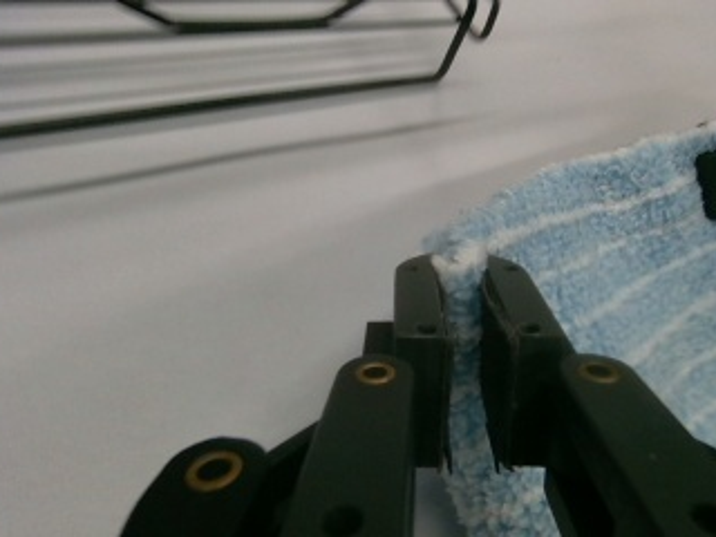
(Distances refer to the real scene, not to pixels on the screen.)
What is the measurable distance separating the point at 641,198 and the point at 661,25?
26.2 centimetres

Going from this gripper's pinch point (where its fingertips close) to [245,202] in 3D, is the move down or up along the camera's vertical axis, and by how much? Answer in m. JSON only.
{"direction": "up", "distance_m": 0.028}

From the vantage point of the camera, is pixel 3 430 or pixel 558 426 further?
pixel 3 430

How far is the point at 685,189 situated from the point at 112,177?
17.7 centimetres

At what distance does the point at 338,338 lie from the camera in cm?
14.4

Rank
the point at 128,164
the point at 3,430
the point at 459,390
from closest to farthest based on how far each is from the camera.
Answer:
1. the point at 459,390
2. the point at 3,430
3. the point at 128,164

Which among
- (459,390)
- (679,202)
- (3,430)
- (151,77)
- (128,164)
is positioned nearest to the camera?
(459,390)

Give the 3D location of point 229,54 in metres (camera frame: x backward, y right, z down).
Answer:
(-0.199, -0.051, -0.086)

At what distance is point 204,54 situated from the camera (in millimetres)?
196

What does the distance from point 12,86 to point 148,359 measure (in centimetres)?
10.8

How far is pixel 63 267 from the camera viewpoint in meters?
0.140

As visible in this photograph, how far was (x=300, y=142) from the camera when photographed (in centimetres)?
18.3

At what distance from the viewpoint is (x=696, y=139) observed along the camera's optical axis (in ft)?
0.441

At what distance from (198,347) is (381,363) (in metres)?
0.080

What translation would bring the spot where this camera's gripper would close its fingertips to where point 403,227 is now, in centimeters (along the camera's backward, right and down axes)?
(-6.0, -0.5, -2.1)

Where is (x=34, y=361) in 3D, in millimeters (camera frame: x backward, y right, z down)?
(-126, -79, 23)

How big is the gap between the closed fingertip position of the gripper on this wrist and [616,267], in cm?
5.3

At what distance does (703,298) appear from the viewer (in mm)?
143

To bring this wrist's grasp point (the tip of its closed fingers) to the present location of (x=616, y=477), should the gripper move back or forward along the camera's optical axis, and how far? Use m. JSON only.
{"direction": "back", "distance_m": 0.061}

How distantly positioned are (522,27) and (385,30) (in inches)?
3.48

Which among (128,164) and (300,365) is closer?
(300,365)

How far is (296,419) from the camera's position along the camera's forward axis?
0.426 feet

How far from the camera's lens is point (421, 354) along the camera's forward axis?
0.246 ft

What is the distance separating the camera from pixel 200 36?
0.659 feet

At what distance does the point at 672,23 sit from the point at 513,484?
0.364 meters

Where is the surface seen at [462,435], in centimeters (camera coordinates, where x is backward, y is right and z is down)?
(-9.3, 2.0, 3.2)

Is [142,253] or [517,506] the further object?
[142,253]
